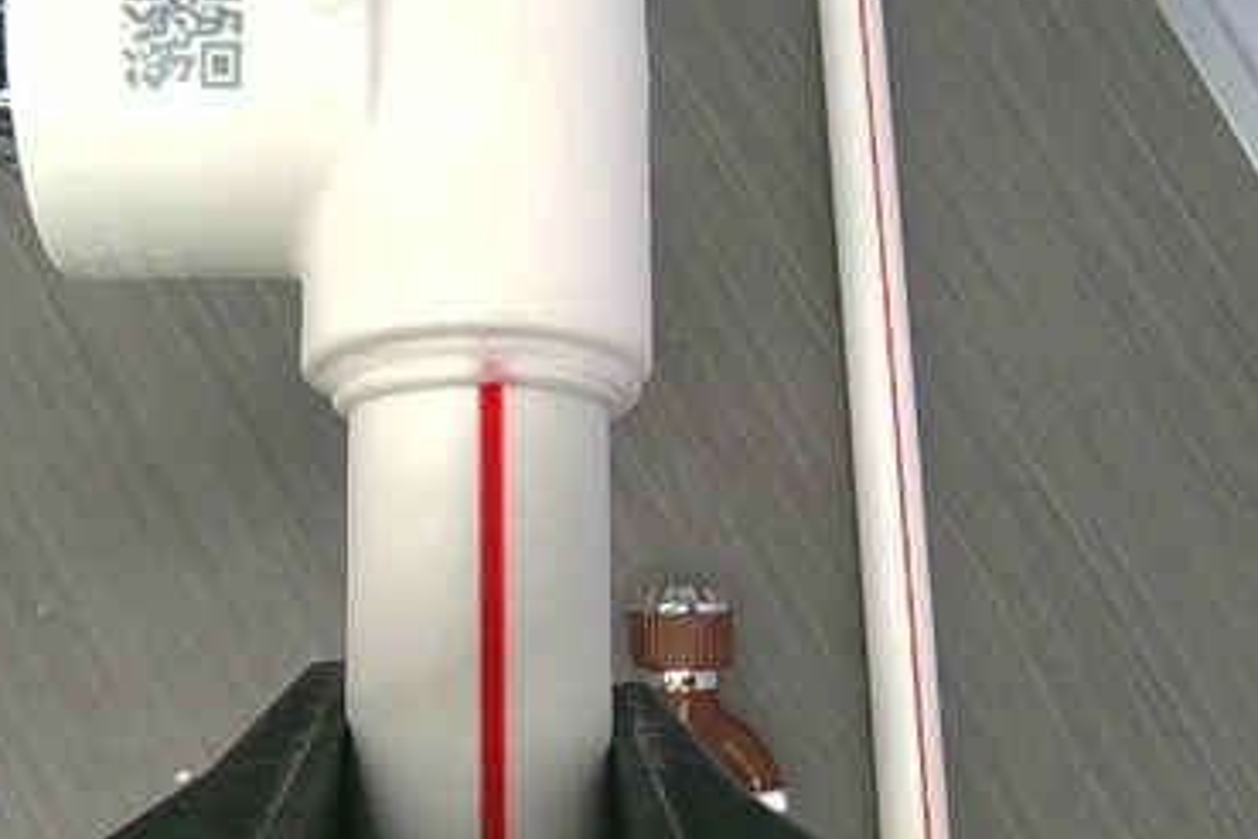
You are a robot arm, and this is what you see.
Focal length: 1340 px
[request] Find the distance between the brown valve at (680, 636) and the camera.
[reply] approx. 48.2 cm
